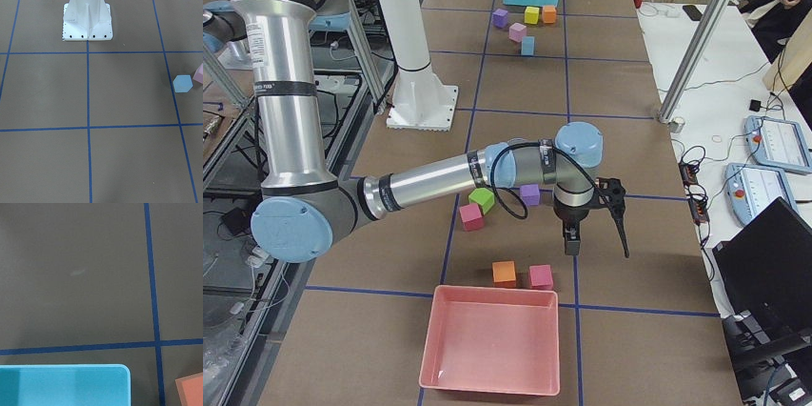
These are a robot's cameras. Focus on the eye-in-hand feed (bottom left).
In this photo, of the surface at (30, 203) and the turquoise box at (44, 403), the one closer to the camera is the turquoise box at (44, 403).
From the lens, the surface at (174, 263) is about 55 cm away.
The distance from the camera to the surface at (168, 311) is 53 cm.
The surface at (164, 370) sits 51 cm from the camera.
